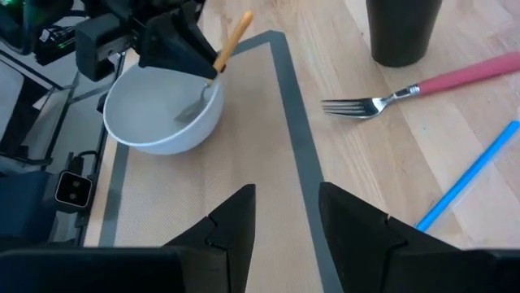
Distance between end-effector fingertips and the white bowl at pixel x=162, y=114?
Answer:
roughly 12.6 inches
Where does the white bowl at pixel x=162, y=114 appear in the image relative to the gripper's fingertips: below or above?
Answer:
above
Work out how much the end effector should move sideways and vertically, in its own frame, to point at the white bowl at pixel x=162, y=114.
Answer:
left by 6.0 inches, down by 1.3 inches
